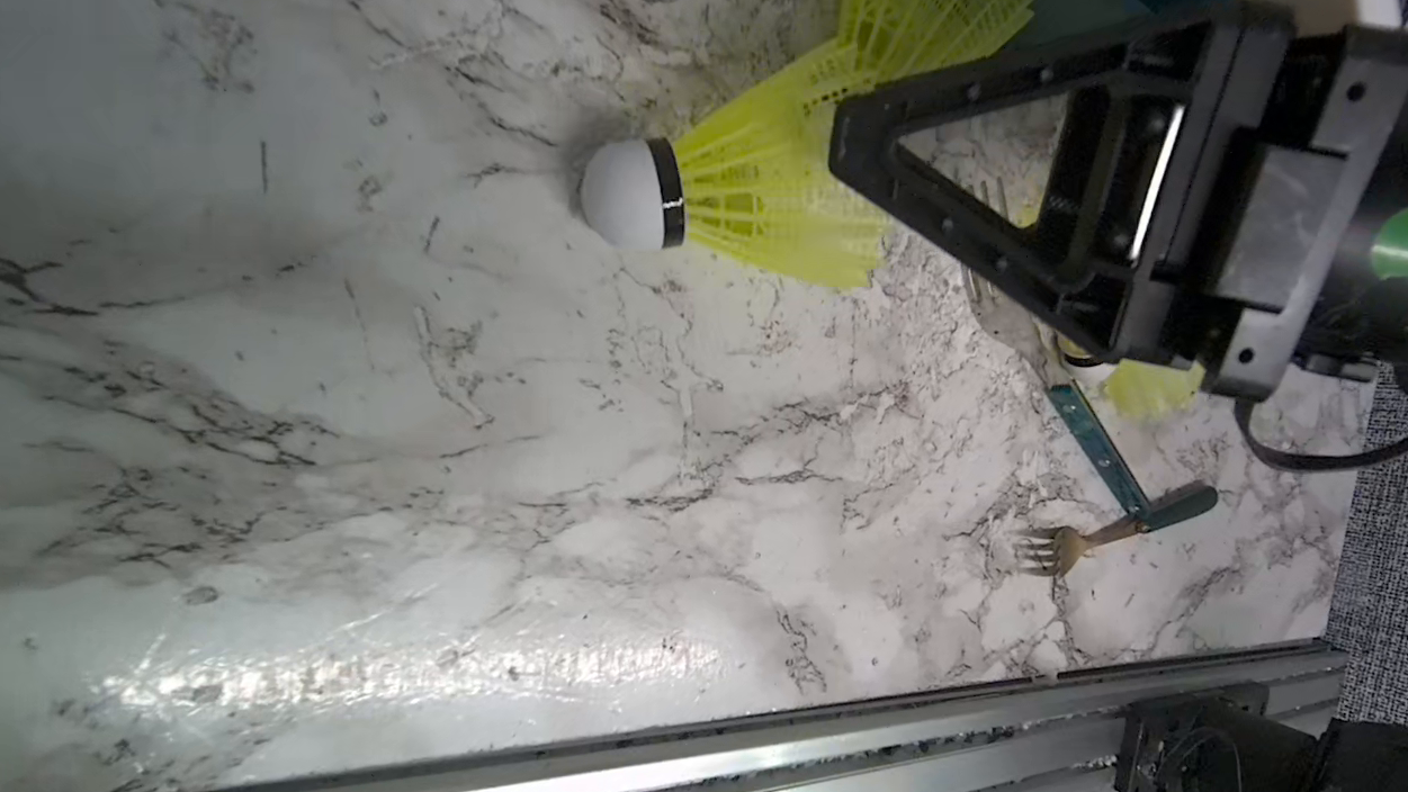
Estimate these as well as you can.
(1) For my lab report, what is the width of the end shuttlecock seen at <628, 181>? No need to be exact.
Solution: It's about 3 centimeters across.
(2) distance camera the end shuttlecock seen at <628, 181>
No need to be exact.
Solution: Estimated at 20 centimeters.
